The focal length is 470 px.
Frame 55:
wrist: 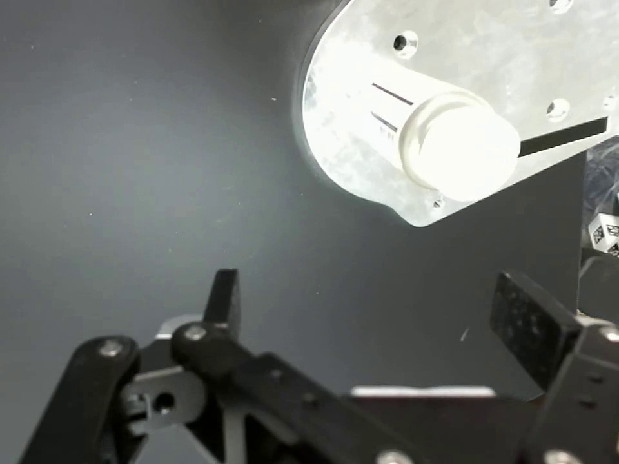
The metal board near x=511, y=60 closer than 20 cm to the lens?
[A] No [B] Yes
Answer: [A] No
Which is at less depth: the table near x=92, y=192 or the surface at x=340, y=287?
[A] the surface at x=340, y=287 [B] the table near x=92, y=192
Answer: [B] the table near x=92, y=192
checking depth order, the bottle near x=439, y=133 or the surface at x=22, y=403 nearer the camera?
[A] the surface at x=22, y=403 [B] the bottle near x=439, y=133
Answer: [B] the bottle near x=439, y=133
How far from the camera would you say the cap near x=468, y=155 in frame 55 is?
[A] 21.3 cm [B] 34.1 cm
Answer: [A] 21.3 cm
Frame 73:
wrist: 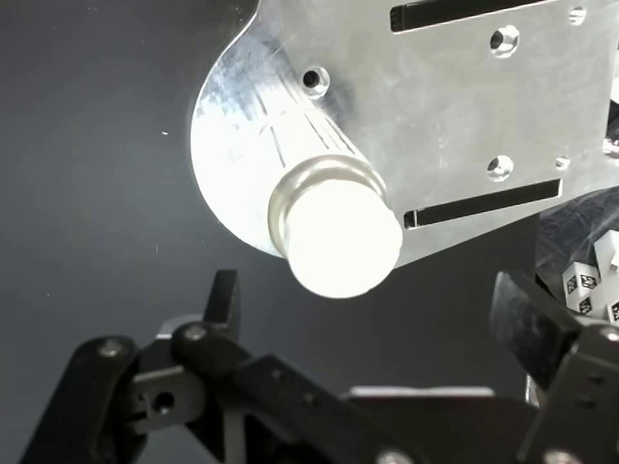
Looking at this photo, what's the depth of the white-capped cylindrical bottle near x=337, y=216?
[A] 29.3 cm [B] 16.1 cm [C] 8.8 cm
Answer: [B] 16.1 cm
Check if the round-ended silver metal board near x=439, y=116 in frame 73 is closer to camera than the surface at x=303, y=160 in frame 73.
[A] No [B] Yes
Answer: [A] No
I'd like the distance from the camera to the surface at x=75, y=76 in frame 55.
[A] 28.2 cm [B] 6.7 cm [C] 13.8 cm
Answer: [A] 28.2 cm
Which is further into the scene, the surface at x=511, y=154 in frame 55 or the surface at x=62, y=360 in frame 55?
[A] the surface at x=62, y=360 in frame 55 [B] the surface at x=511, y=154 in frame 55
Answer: [A] the surface at x=62, y=360 in frame 55
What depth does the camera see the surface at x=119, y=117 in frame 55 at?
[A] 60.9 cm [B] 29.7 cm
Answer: [B] 29.7 cm
